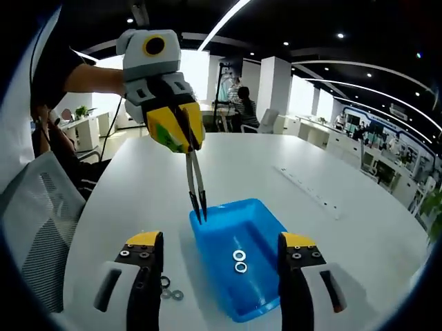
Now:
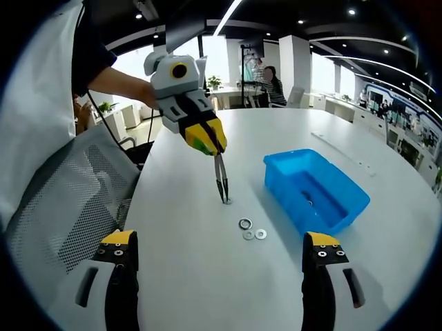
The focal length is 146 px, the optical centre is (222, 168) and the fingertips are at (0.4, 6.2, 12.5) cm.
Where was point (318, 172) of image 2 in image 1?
[262, 225]
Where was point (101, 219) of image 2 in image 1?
[53, 249]
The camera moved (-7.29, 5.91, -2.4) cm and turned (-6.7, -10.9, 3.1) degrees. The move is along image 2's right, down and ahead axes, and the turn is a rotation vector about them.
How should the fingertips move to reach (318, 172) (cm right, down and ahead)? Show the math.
Match in image 1: (262, 225)
Lens distortion: too large to triangulate
Depth by eye ≈ 24.3 cm
Right of the camera ≈ 19.1 cm
Down from the camera ≈ 0.8 cm
From the fingertips = (right, down, depth) − fingertips = (19.1, 0.8, 24.3) − (0.4, 6.2, 12.5) = (18.7, -5.4, 11.8) cm
If I closed now, would that point be between the fingertips? no
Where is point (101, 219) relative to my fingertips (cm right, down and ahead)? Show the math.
Match in image 1: (53, 249)
Lens distortion: too large to triangulate
Depth by eye ≈ 17.4 cm
Right of the camera ≈ -20.6 cm
Down from the camera ≈ 8.7 cm
From the fingertips = (right, down, depth) − fingertips = (-20.6, 8.7, 17.4) − (0.4, 6.2, 12.5) = (-21.0, 2.5, 4.9) cm
If I closed now, would that point be between the fingertips? no
